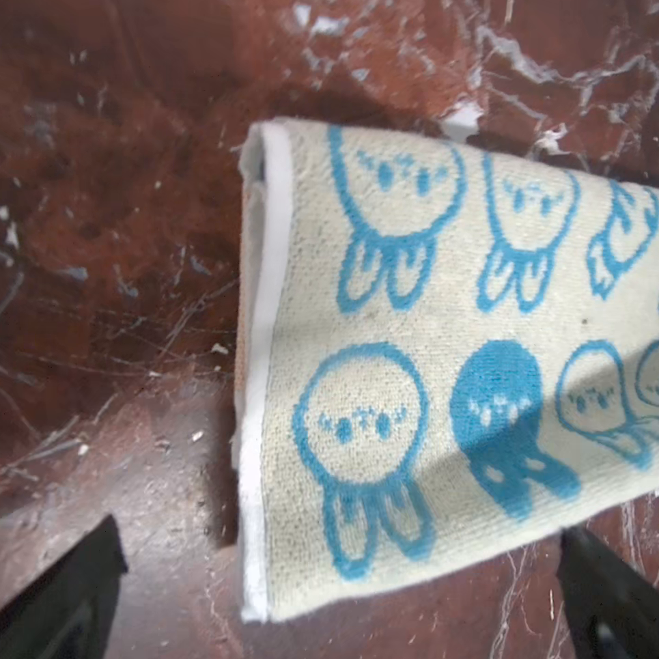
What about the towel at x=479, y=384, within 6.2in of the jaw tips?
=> Yes
